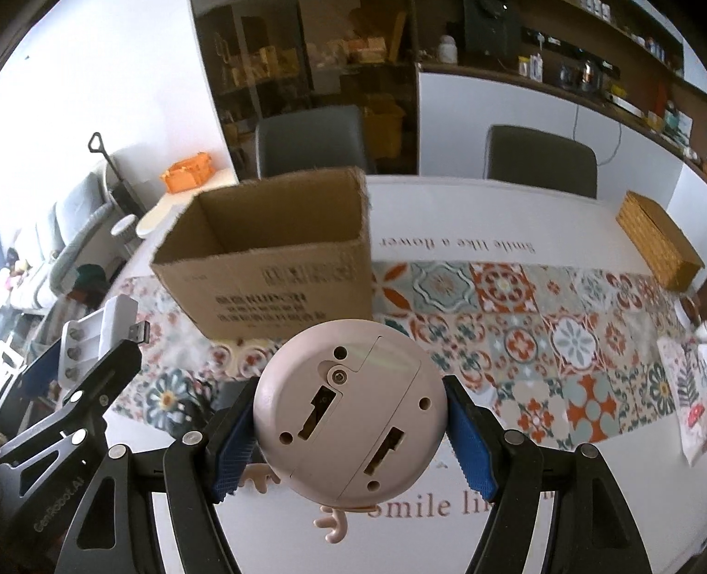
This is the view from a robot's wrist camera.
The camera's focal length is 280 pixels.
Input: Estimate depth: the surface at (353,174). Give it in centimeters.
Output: 32.8
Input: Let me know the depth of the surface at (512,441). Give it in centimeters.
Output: 6.2
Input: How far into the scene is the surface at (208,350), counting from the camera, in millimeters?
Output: 351
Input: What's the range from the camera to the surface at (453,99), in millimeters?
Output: 813
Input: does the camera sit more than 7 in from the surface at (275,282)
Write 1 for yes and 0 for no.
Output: 1
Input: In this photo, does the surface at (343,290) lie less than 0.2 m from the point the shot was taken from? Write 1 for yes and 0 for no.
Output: 0
